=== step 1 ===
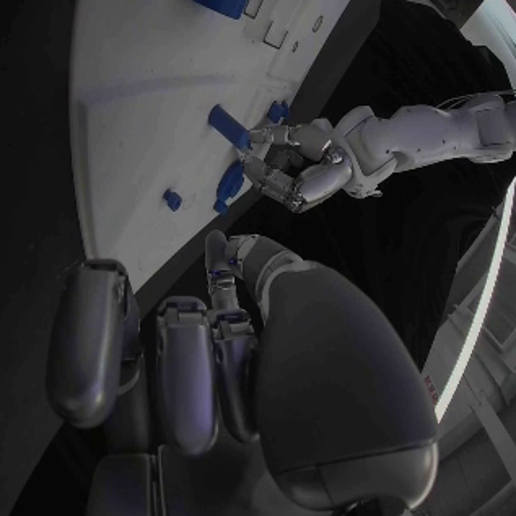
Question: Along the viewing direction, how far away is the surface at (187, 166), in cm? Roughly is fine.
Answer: approximately 20 centimeters

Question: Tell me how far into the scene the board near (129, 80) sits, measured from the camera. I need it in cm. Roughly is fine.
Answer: approximately 10 centimeters

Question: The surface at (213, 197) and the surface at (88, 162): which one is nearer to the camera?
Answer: the surface at (88, 162)

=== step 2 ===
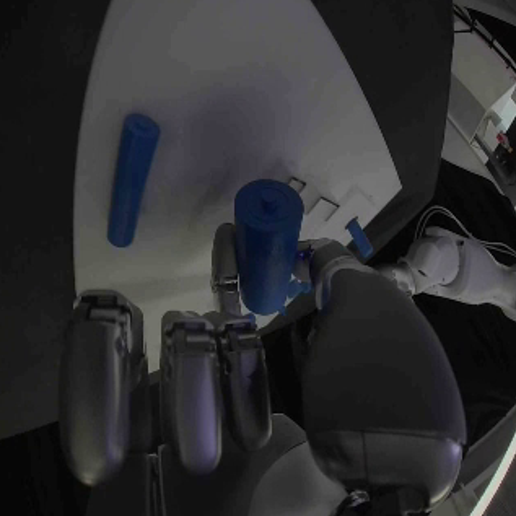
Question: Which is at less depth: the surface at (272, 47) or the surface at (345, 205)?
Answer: the surface at (272, 47)

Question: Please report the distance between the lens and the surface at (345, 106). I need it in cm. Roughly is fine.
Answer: approximately 13 centimeters

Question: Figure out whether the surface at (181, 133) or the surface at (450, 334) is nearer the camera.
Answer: the surface at (181, 133)

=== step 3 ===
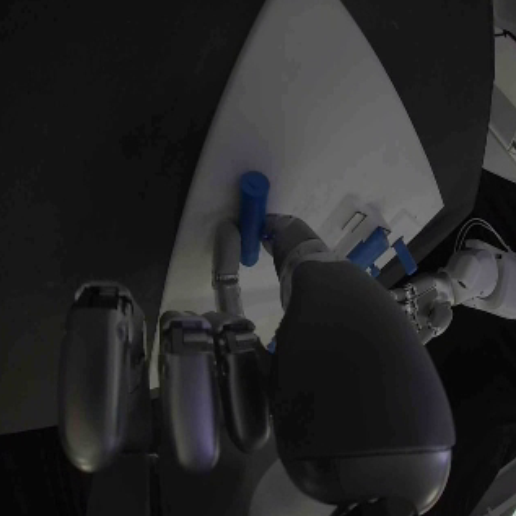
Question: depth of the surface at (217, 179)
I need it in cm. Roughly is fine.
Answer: approximately 10 centimeters

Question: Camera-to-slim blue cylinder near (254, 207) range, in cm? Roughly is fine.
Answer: approximately 10 centimeters

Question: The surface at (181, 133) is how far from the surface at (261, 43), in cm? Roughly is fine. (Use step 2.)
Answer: approximately 5 centimeters

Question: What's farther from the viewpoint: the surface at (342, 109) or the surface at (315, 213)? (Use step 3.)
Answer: the surface at (315, 213)

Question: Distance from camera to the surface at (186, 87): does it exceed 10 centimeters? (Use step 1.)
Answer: yes

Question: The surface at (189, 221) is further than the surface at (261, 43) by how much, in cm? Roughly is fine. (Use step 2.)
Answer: approximately 5 centimeters

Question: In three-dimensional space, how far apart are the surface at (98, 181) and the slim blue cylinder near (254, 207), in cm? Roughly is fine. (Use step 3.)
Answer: approximately 7 centimeters

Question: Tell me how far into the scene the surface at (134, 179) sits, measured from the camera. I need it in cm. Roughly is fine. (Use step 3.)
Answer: approximately 8 centimeters

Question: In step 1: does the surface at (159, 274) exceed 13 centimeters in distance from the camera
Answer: yes

